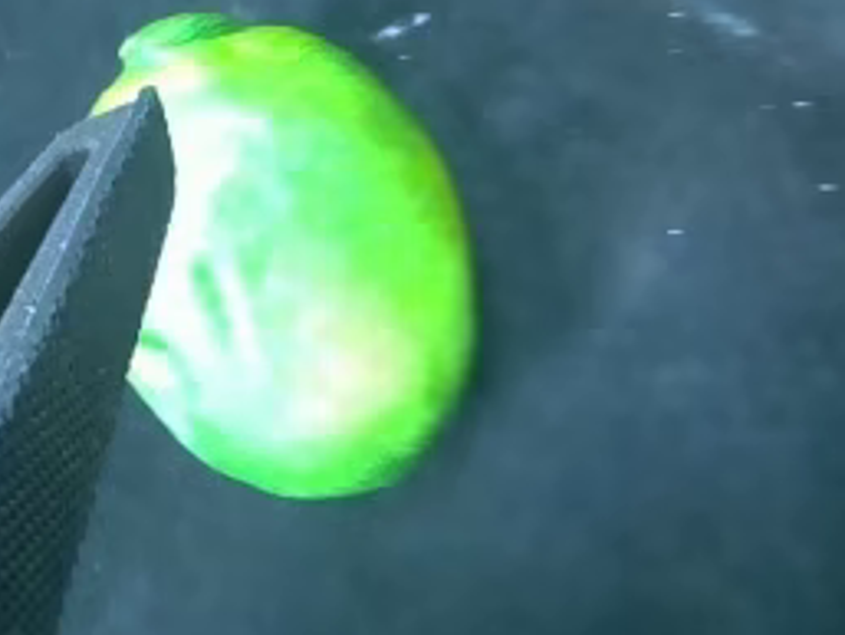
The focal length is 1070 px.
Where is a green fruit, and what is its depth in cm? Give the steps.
Pixel: (297, 370)
Opposite edges: (264, 28), (320, 495)
Size in pixels = sqrt((320 - 264)**2 + (495 - 28)**2) = 470 px
Physical size ~ 7.4 cm
Distance from the camera = focal length * physical size / size in pixels = 1070 * 7.4 / 470 = 16.8 cm
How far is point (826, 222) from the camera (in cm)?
20.7
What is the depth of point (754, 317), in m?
0.211
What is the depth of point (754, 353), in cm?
21.3
